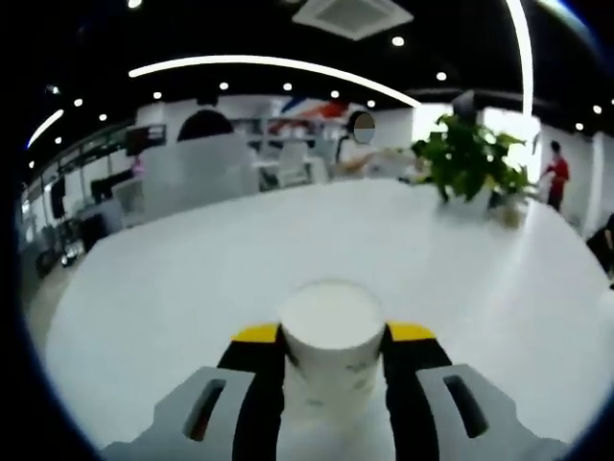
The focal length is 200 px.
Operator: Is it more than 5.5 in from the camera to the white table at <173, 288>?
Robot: yes
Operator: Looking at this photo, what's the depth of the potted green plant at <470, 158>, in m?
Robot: ~0.403 m
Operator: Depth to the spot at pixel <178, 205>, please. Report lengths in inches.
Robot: ~22.5 in
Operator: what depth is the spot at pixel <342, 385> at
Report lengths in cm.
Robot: ~8.7 cm
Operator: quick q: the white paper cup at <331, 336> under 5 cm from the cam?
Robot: no
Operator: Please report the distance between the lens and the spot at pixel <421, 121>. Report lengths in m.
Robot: ~4.756 m
